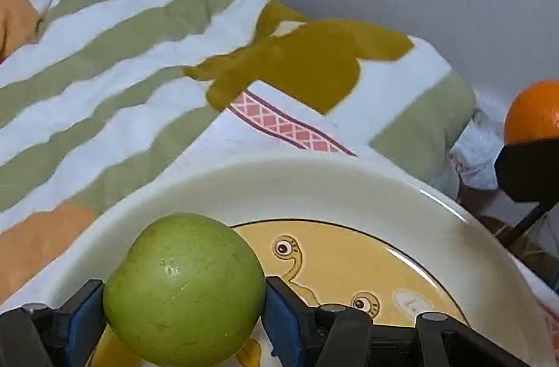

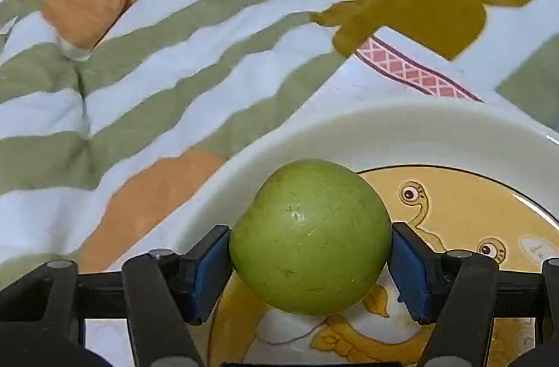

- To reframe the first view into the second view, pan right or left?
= left
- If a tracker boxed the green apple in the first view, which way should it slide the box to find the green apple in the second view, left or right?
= right
